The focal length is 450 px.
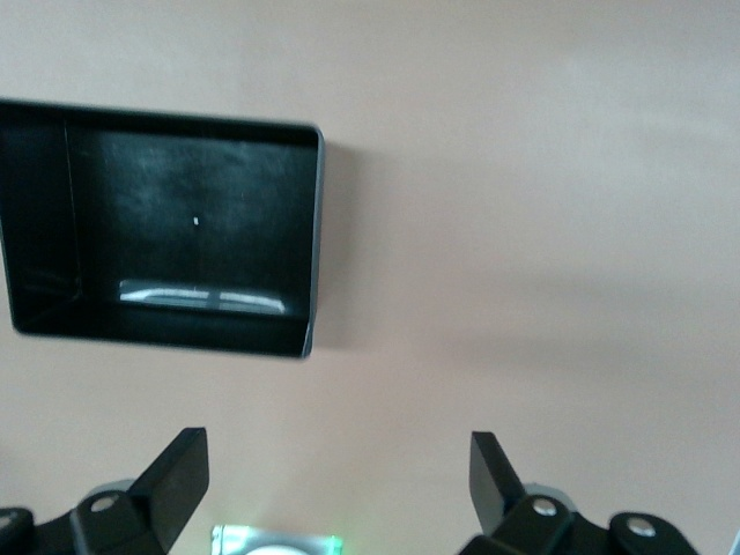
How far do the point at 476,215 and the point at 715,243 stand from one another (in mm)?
295

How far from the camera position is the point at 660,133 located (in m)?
0.511

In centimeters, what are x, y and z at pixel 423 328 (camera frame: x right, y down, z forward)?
(6.5, 6.4, 57.5)

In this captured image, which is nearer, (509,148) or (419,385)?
(509,148)

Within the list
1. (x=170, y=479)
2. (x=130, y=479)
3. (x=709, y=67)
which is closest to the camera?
(x=170, y=479)

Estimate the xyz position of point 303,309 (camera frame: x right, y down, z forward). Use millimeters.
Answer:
(-88, 38, 570)

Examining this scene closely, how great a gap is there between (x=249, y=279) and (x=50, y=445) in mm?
390

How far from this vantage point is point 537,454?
618mm

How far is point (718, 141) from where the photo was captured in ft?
1.679

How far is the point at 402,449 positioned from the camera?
2.033ft

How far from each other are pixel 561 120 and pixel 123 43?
50.3cm

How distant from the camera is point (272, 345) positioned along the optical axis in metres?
0.506

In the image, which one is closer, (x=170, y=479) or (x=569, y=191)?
(x=170, y=479)

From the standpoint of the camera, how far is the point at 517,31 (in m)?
0.487

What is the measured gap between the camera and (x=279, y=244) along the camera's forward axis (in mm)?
549

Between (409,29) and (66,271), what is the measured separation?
0.493m

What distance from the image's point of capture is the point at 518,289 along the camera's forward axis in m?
0.560

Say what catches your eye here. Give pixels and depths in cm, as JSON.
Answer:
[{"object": "box", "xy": [174, 328], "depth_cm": 52.3}]
